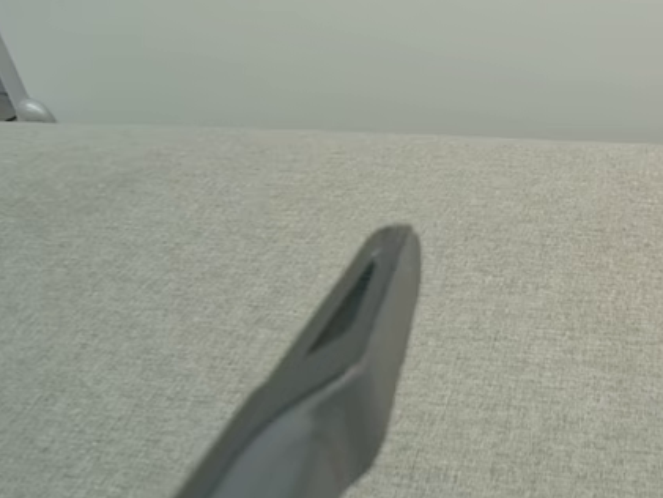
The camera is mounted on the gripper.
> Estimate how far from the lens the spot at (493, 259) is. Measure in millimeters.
Roughly 364 millimeters.
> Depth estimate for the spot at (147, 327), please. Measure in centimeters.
Roughly 37.4 centimeters.
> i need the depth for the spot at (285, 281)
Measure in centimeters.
Around 38.1 centimeters.
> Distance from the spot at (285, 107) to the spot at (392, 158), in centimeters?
Approximately 35.4 centimeters.
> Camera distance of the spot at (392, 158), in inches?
Looks like 18.5 inches.
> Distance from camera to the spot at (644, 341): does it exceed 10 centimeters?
yes
